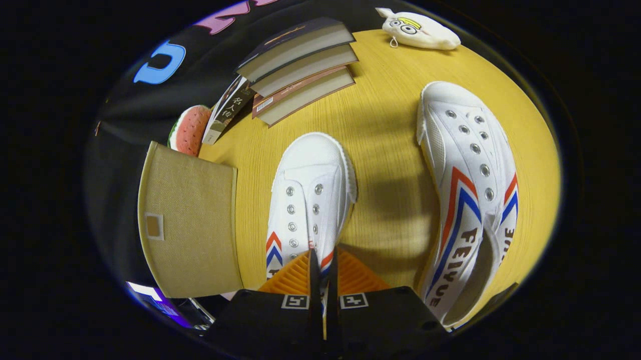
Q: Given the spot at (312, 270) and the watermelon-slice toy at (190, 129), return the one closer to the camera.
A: The spot at (312, 270), I think.
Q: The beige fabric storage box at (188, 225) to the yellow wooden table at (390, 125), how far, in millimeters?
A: Looks like 309 mm.
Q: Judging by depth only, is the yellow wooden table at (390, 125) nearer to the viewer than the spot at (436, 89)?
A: No
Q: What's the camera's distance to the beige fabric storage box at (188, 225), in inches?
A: 6.7 in.
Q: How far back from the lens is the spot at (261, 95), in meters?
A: Estimated at 0.239 m.
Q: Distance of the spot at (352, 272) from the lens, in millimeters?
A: Depth: 100 mm.
